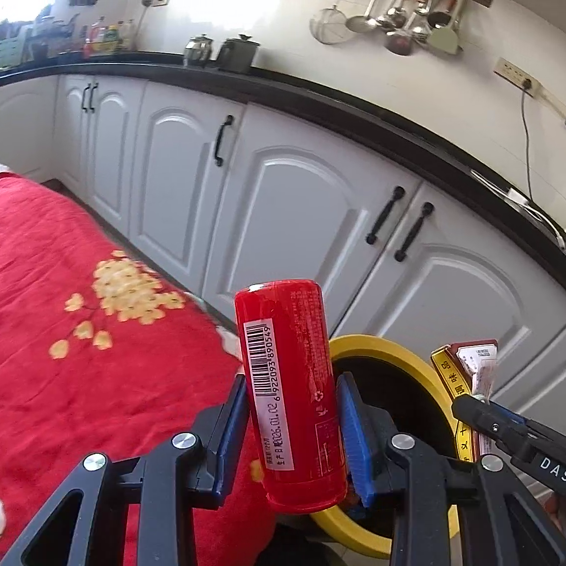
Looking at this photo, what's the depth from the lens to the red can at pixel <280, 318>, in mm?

Roughly 103 millimeters.

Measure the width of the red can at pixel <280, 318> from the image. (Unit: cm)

I'd put it at 3.1 centimeters.

